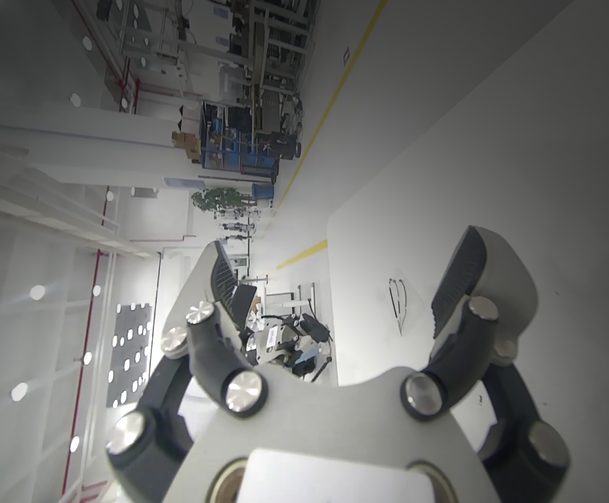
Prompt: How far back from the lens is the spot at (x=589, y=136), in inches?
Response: 6.4 inches.

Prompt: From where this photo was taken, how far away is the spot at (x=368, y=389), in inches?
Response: 2.5 inches.

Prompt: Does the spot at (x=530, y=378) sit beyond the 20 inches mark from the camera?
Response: No.

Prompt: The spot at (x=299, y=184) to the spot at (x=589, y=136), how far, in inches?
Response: 149.6 inches.

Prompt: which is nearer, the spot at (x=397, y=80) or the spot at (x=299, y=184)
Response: The spot at (x=397, y=80).

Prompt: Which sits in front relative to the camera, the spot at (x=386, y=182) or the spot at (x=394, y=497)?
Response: The spot at (x=394, y=497).

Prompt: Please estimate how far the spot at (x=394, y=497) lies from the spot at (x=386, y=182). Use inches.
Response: 19.1 inches.

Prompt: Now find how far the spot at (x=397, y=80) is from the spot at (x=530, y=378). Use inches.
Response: 70.7 inches.

